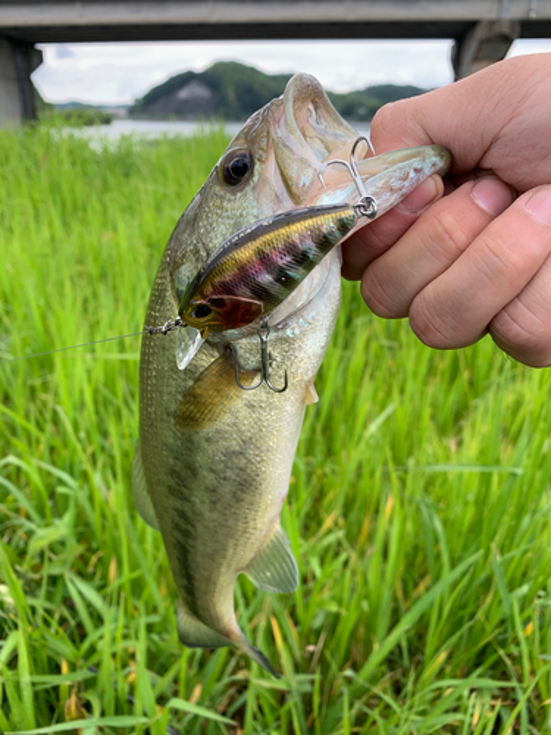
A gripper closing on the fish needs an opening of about 5.7cm.
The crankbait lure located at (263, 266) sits 17.9cm from the camera.
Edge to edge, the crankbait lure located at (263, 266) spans 2.2cm.
